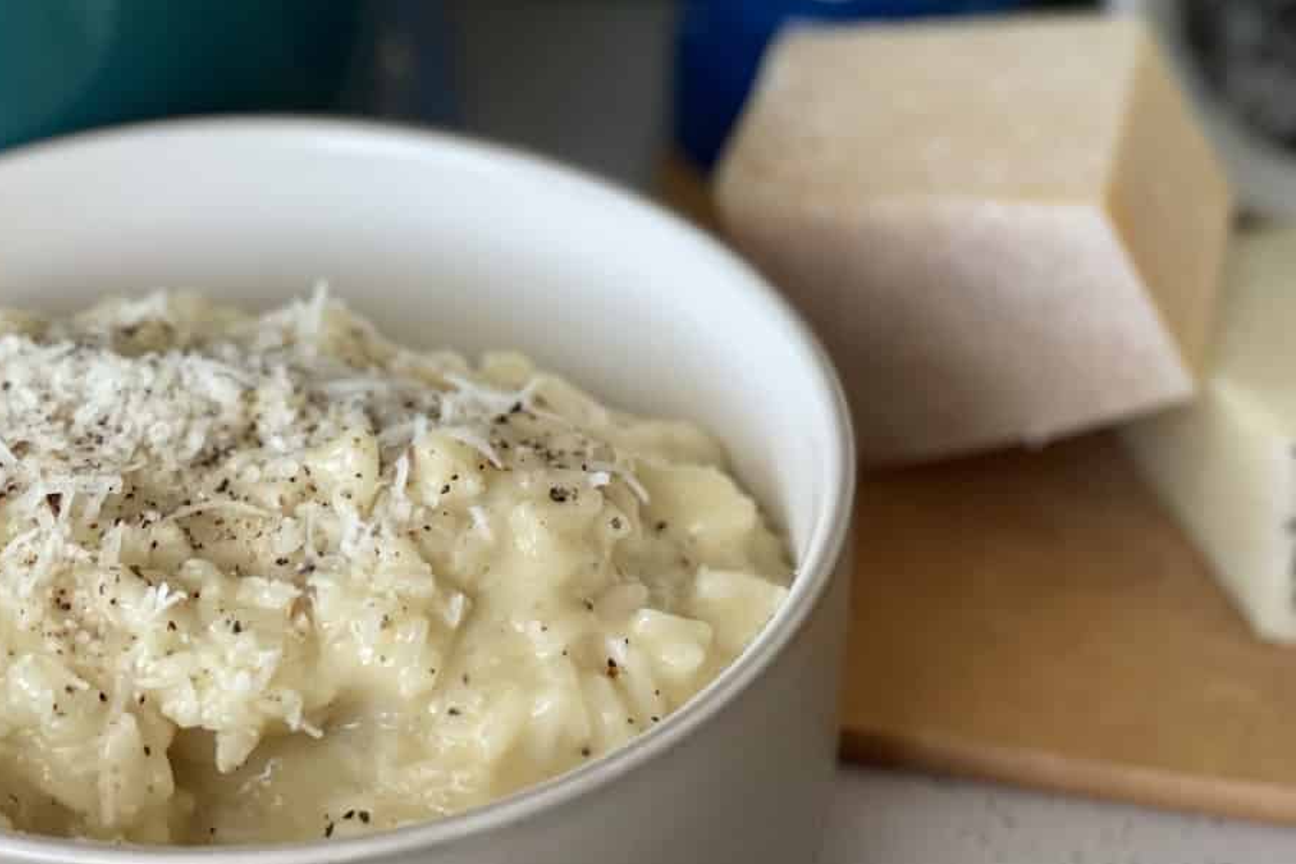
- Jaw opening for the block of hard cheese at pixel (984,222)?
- 7.6 centimeters.
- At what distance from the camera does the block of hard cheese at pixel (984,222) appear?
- 58.3 centimeters.
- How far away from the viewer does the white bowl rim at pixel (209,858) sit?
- 45.6 centimeters.
